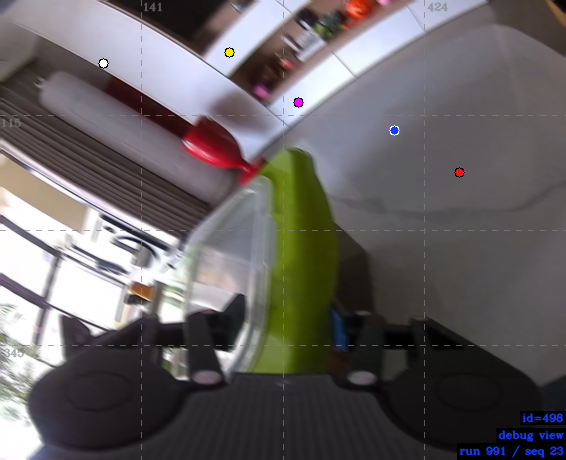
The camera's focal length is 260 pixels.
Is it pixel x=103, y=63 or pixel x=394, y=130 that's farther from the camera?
pixel x=103, y=63
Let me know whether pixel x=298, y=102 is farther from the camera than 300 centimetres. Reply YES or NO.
NO
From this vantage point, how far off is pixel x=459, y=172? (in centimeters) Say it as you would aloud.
thirty-one centimetres
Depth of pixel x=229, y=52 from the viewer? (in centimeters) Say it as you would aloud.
one hundred thirty-two centimetres
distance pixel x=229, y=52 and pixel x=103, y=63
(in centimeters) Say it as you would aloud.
ninety-five centimetres
